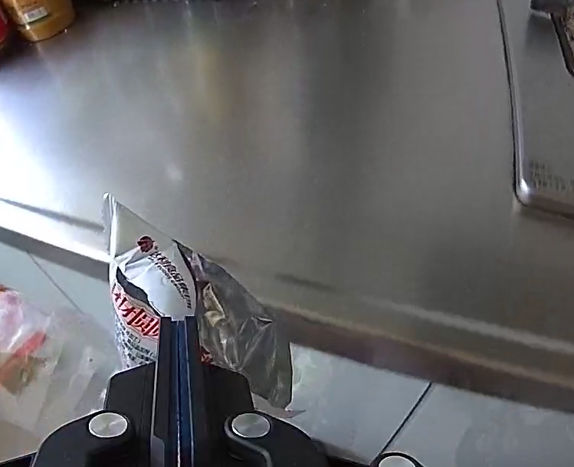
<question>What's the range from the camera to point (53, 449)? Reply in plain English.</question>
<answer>Relative to the camera, point (53, 449) sits at a depth of 6.7 centimeters.</answer>
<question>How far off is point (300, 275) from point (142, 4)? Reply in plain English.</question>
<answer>As the crow flies, point (142, 4) to point (300, 275) is 38.3 centimeters.</answer>
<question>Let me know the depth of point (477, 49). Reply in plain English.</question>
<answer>Point (477, 49) is at a depth of 34.6 centimeters.</answer>
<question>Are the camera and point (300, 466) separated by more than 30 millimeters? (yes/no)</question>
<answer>Yes.</answer>
